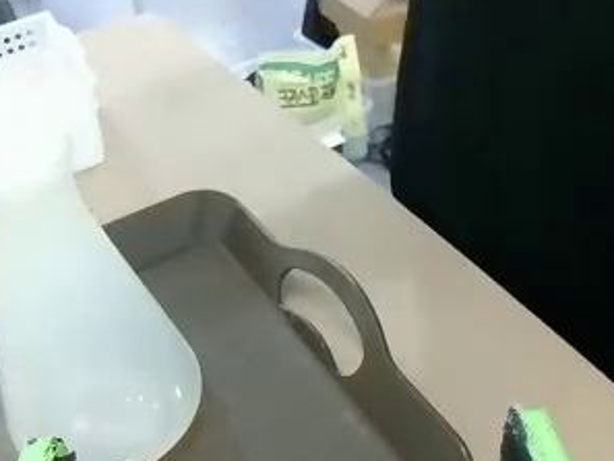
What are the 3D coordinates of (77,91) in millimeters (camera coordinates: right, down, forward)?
(-171, -105, 541)

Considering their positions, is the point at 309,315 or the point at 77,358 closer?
the point at 77,358

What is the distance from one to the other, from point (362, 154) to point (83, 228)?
1.791 m

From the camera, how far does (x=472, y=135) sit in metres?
0.462

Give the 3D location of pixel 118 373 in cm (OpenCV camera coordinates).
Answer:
(-8.3, 6.3, 32.3)

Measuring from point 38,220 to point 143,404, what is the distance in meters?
0.106

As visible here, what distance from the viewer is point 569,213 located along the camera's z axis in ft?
1.387

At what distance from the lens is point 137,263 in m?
0.472

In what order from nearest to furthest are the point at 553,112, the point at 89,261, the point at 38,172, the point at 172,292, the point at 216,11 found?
the point at 38,172 → the point at 89,261 → the point at 553,112 → the point at 172,292 → the point at 216,11

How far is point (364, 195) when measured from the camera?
515 mm

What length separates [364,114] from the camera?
2.018m

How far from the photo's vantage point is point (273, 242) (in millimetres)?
443

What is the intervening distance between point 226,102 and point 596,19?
1.190 ft

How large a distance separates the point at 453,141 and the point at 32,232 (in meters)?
0.289

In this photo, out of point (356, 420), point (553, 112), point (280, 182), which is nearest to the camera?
point (356, 420)

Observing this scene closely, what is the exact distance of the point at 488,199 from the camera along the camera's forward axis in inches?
18.51

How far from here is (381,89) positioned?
2116 mm

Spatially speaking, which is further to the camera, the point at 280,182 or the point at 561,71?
the point at 280,182

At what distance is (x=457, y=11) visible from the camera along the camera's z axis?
436 millimetres

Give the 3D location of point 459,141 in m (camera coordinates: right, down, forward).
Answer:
(0.098, -0.057, 0.473)

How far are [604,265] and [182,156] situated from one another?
328 millimetres

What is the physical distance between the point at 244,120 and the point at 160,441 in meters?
0.332

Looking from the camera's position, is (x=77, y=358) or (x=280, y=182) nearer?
(x=77, y=358)
